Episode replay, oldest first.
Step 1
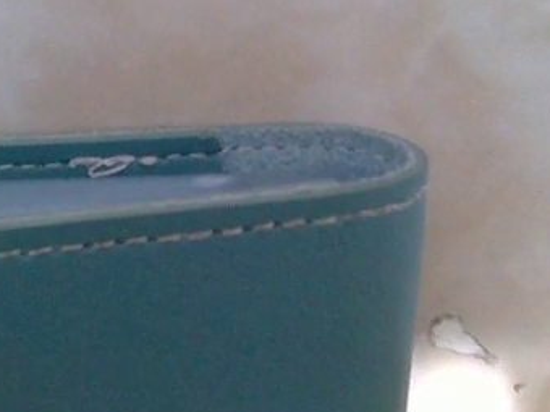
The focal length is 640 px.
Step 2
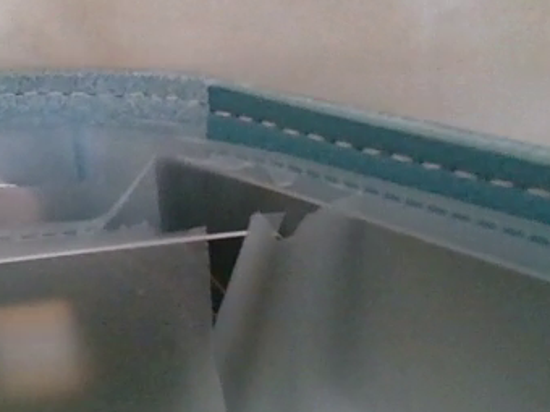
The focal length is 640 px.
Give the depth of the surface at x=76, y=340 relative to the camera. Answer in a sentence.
I'd say 0.086 metres.

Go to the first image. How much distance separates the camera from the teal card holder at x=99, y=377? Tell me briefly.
About 0.064 metres from the camera.

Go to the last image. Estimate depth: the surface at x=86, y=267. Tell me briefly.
0.083 metres.

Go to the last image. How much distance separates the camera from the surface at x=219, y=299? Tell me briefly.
Depth: 0.087 metres.

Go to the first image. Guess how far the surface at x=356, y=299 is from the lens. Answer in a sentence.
The depth is 0.067 metres.

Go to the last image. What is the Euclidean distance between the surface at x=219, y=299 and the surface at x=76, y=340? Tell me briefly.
0.021 metres or so.

